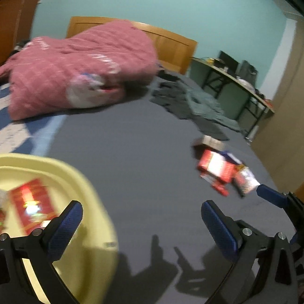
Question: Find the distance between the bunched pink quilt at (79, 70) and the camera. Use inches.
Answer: 11.3 inches

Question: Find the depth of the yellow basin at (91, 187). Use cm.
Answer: 19.7 centimeters

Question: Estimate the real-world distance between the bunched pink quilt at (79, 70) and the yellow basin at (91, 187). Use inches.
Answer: 11.0 inches

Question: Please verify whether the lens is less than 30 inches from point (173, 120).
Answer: Yes

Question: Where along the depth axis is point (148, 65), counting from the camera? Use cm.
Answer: 40.5 centimeters

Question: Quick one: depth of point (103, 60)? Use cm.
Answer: 32.6 centimeters

